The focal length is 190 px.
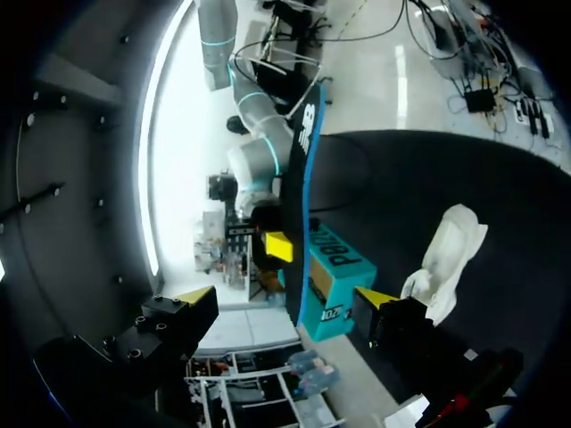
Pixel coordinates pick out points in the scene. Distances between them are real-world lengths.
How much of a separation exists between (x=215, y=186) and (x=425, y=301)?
9.138ft

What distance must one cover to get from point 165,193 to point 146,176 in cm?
46.2

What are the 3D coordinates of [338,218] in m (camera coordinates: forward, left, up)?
(0.683, -0.193, 0.002)

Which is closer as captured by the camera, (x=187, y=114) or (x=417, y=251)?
(x=417, y=251)

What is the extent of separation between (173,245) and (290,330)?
2.628 m

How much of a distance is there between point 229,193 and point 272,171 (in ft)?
7.818

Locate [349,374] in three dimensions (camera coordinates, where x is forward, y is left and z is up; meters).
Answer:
(1.495, -0.702, -1.738)

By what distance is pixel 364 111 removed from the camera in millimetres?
1442

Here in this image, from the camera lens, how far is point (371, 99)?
1325 mm

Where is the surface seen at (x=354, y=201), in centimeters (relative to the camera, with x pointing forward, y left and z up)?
(59.7, -22.6, 5.8)

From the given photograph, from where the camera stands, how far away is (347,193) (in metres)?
0.629

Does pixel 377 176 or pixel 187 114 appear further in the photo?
pixel 187 114

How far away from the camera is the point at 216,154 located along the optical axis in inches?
109.27

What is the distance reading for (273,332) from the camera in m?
2.786

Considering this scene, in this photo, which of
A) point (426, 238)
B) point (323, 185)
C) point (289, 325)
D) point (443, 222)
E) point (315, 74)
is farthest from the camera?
point (289, 325)

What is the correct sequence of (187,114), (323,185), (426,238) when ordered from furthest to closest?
(187,114) → (323,185) → (426,238)

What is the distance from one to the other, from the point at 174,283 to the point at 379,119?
14.445 ft

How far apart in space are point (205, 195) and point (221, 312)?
2154mm

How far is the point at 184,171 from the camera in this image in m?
2.691

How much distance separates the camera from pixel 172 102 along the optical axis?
221.1 cm

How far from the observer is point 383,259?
18.58 inches

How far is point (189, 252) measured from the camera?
321.9 cm

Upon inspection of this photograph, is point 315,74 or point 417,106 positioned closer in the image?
point 417,106
